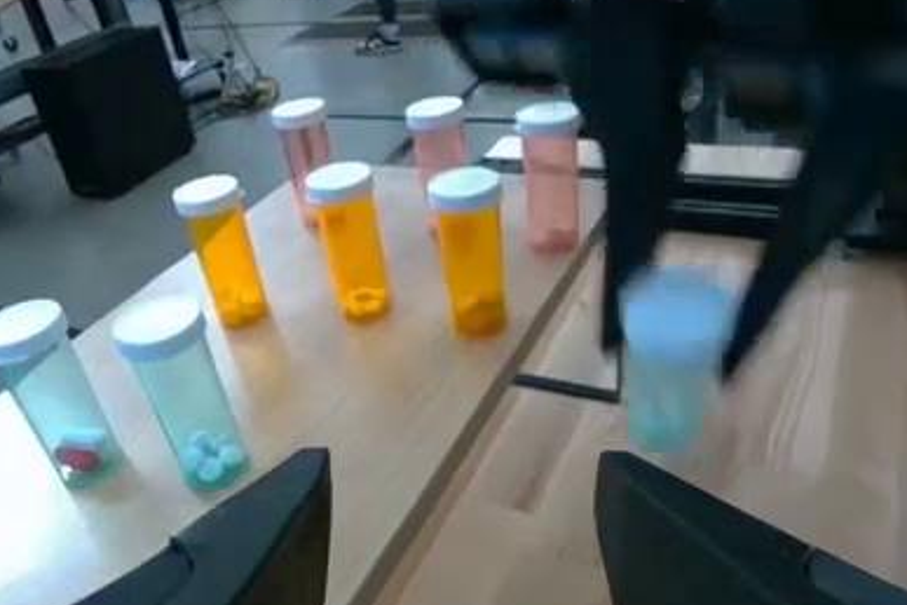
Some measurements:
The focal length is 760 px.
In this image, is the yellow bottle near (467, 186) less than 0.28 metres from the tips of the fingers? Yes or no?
yes
